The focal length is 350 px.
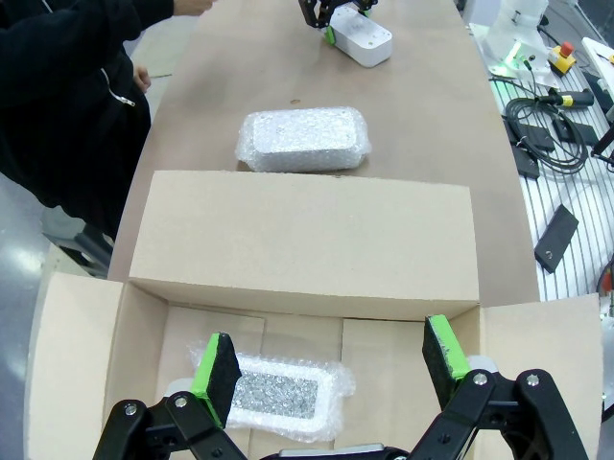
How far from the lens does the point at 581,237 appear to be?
572 mm

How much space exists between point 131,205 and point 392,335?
0.40m

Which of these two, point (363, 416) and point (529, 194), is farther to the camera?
point (529, 194)

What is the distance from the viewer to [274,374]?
327mm

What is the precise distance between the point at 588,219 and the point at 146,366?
859 millimetres

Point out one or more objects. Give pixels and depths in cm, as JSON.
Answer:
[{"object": "open cardboard box", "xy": [302, 239], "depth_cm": 32.0}]

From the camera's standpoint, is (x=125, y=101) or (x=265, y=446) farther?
(x=125, y=101)

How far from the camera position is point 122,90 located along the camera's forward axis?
22.68 inches

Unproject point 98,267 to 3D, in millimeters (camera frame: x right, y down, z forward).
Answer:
(-906, 145, 1321)

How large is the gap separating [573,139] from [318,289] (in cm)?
79.1

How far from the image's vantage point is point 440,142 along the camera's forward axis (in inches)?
19.34

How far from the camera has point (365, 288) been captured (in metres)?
0.30

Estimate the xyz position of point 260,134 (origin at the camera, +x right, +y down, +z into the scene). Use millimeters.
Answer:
(-60, -131, 439)

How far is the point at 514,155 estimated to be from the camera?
2.076 feet

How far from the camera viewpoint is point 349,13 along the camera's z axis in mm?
551

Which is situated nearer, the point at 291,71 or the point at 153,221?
the point at 153,221

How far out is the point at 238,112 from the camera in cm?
52.3

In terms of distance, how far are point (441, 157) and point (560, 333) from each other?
0.31 m
